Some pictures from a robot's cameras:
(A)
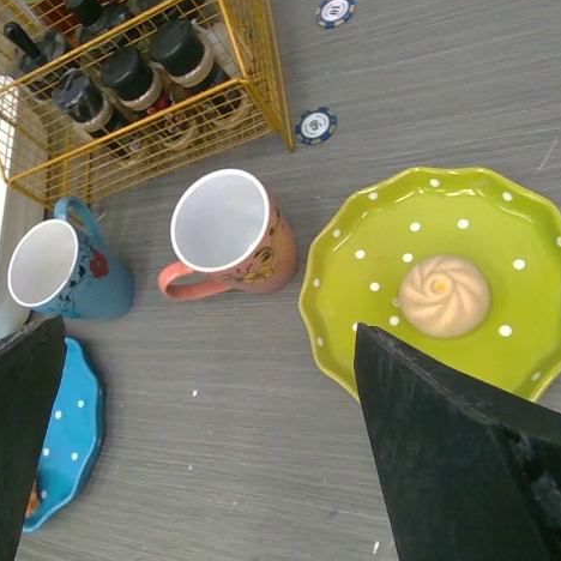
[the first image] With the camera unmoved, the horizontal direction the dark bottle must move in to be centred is right.
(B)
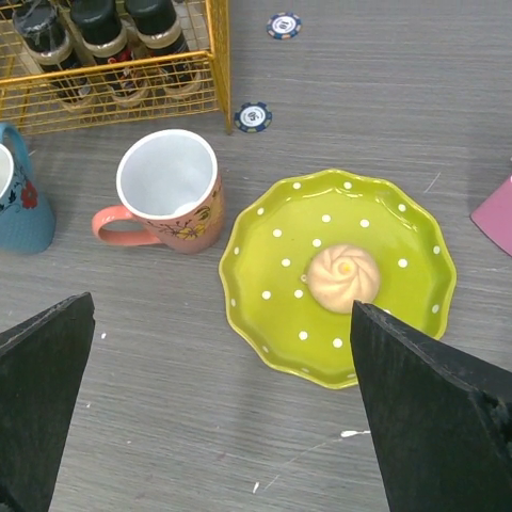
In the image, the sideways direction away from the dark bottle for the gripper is right.
